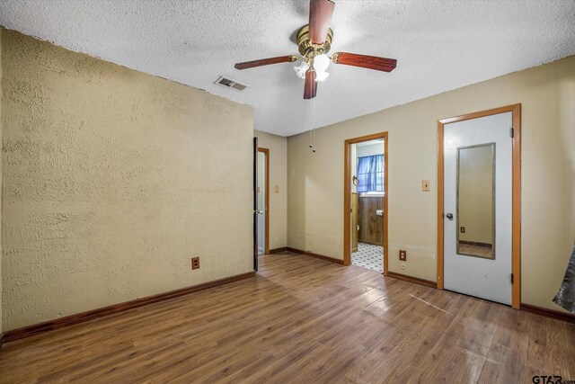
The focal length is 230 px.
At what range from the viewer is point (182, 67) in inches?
93.2

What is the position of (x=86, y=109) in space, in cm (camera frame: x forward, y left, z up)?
(216, 187, 77)

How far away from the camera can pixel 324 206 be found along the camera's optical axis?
14.2 ft

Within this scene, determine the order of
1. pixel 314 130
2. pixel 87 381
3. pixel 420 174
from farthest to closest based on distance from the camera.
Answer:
pixel 314 130 → pixel 420 174 → pixel 87 381

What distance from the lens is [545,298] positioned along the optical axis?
224cm

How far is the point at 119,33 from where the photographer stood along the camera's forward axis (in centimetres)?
185

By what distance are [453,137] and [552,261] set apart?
1.56 m

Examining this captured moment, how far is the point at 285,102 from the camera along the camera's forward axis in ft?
10.6

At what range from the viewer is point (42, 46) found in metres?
1.97

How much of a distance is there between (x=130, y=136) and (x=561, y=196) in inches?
167

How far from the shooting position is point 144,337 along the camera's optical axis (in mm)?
1907

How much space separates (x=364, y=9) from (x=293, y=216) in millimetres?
3793

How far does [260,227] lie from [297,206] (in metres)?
0.90

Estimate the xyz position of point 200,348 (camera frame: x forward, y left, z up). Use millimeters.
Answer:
(1778, 665, -1198)

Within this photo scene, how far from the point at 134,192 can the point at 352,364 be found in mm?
2484

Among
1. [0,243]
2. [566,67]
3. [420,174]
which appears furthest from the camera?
[420,174]

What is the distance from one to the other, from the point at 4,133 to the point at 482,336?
13.7 ft

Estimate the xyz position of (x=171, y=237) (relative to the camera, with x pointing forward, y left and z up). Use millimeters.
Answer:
(2637, 1322, -521)

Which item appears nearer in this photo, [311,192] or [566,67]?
[566,67]

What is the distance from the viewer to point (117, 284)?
229cm

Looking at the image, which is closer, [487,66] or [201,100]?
[487,66]

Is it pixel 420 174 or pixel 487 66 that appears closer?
pixel 487 66

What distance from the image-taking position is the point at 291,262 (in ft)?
13.6
